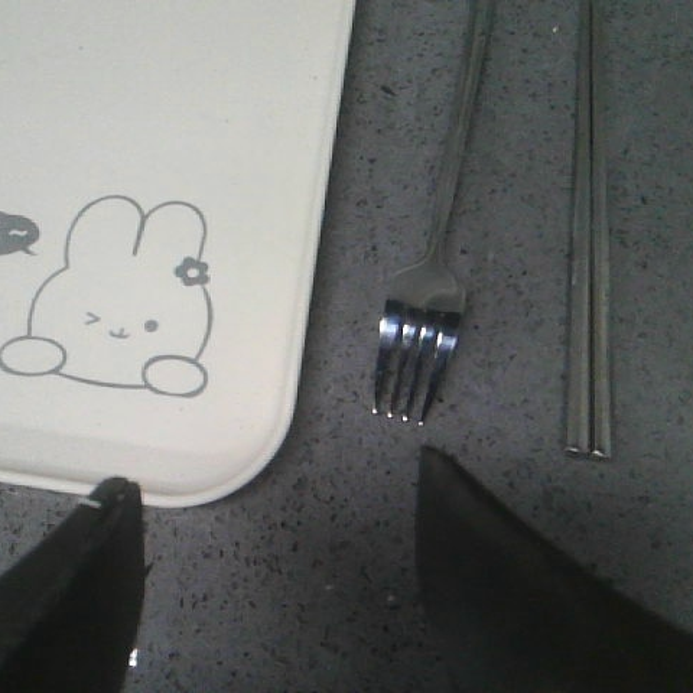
1. Measure the sideways offset of the fork handle at (462, 109) from the jaws. No need to be exact.
Right 7 cm.
2. Along the gripper's forward direction, how far do the fingertips have left to the fork handle at (462, 109)? No need to be exact.
18 cm.
3. Give the vertical distance between the gripper's pointing direction and the fork handle at (462, 109) in the hand-mounted camera view. No need to be exact.
Up 5 cm.
